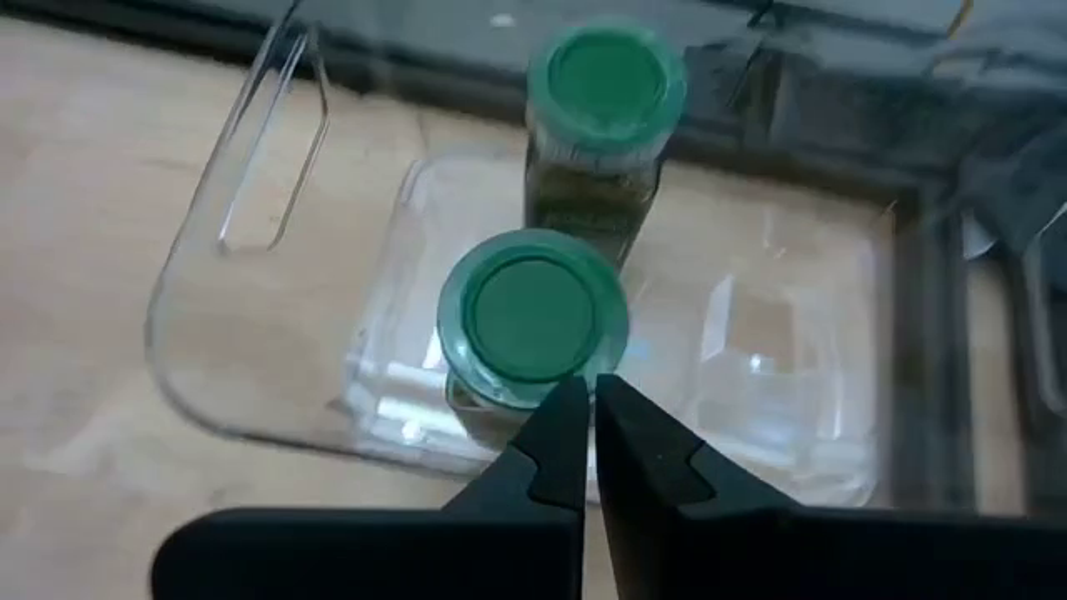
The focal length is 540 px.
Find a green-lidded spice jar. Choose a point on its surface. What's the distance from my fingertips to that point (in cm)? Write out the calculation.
Where the fingertips would meet: at (591, 394), depth: about 10.9 cm
Green-lidded spice jar: at (606, 85), depth: about 15.2 cm
Forward = object depth - fingertip depth = 15.2 - 10.9 = 4.3 cm
Right of the fingertips: about 0.8 cm
Down from the fingertips: about -7.9 cm
Straight-line distance = sqrt(forward^2 + right^2 + down^2) = sqrt(4.3^2 + 0.8^2 + (-7.9)^2) = 9.0 cm
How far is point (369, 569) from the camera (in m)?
0.036
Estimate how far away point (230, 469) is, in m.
0.219
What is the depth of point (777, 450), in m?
0.228
